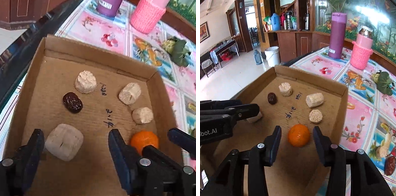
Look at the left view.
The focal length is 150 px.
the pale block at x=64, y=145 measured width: 1.3in
